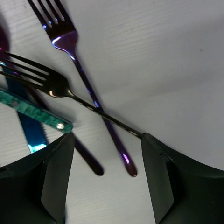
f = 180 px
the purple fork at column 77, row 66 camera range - 16.4 cm
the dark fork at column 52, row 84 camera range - 16.6 cm
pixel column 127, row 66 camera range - 16.9 cm
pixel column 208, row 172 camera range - 6.7 cm
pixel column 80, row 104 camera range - 18.0 cm
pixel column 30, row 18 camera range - 14.8 cm
